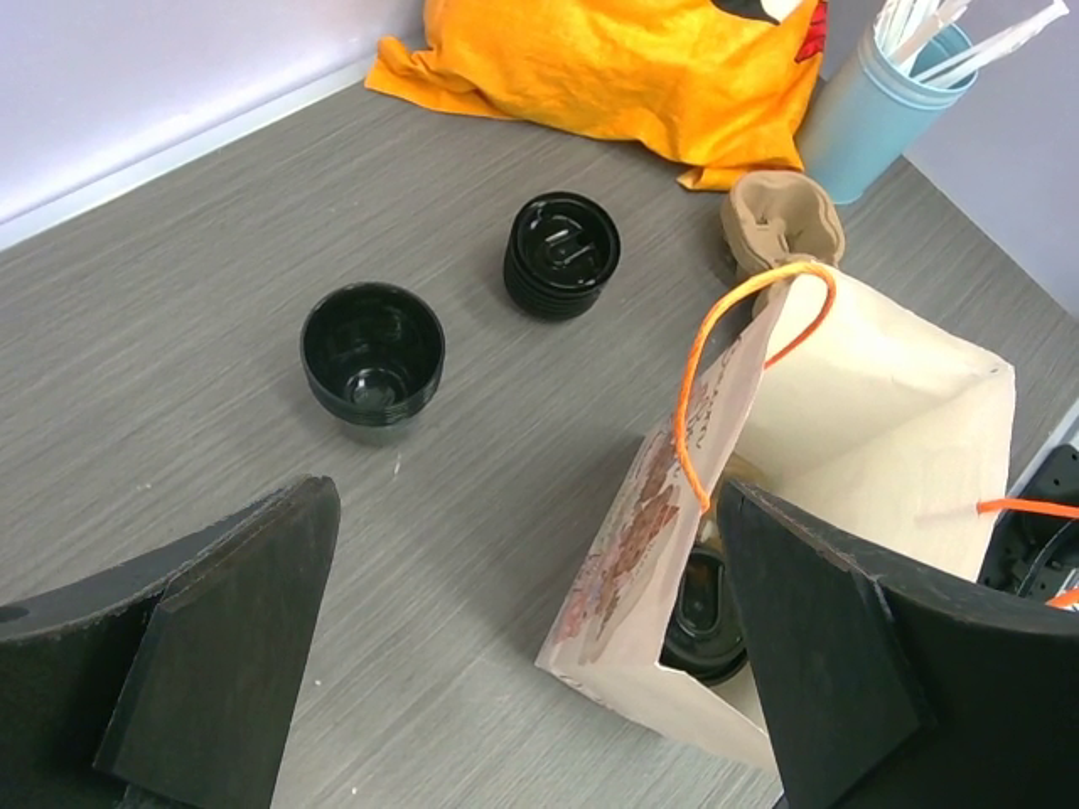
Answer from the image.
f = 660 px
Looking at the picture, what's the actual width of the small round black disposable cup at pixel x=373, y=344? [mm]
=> That'd be about 93 mm.
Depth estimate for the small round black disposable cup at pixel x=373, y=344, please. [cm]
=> I'd say 47.8 cm.
